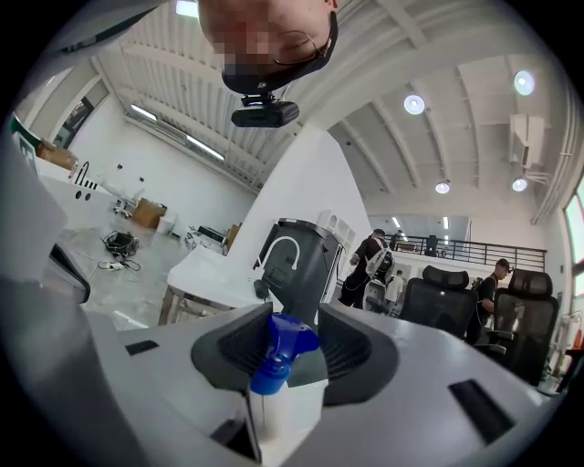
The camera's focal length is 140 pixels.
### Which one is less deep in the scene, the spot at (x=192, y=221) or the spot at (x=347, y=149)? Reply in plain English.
Between the spot at (x=192, y=221) and the spot at (x=347, y=149), the one closer to the camera is the spot at (x=192, y=221).

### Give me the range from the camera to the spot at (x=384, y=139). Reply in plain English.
Measured from the camera, the spot at (x=384, y=139) is 13.5 feet away.

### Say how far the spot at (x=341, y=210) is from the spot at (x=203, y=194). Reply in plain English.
The real-world distance between the spot at (x=341, y=210) and the spot at (x=203, y=194) is approximately 13.5 feet.

